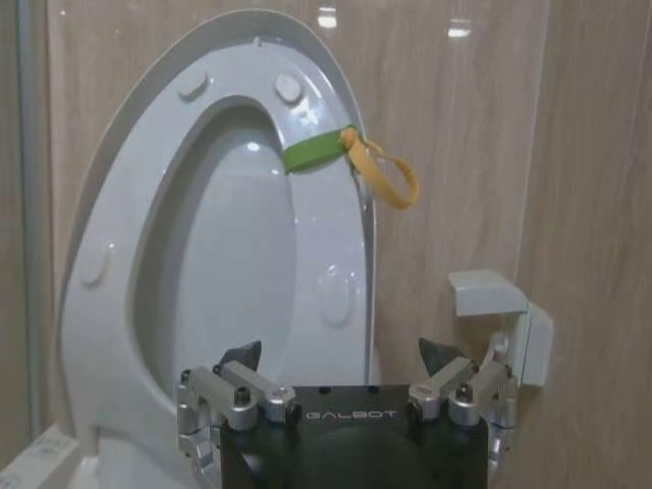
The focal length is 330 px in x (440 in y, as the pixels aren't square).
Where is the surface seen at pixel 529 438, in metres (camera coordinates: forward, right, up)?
(0.569, 0.354, -0.250)

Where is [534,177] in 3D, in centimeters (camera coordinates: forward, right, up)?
(61.3, 38.9, 10.0)

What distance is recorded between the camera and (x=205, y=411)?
15.1 centimetres

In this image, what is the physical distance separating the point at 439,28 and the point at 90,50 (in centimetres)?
76.2

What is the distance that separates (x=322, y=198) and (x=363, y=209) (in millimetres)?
46

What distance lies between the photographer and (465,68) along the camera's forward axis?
0.634m

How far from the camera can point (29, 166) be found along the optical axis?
743 millimetres

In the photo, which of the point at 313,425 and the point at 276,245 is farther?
the point at 276,245

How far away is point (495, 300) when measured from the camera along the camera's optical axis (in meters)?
0.527

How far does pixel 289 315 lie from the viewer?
41.6 centimetres

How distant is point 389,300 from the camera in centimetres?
69.1

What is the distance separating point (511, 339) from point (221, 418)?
532 millimetres

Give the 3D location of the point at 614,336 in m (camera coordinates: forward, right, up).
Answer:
(0.395, 0.350, -0.081)

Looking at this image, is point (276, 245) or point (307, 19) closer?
point (276, 245)

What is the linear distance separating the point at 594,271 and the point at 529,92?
31.3 cm

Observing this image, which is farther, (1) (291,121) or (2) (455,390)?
(1) (291,121)

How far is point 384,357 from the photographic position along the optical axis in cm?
69.9

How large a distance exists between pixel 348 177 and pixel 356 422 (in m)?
0.266

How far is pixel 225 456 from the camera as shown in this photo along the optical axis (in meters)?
0.122

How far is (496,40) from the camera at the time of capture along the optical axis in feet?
2.058

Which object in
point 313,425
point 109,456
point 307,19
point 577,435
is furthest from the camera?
point 307,19

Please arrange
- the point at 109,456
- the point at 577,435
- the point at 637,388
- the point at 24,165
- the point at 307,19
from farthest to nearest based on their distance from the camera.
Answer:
1. the point at 24,165
2. the point at 307,19
3. the point at 577,435
4. the point at 109,456
5. the point at 637,388

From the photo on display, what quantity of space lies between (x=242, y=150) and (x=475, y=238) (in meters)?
0.472
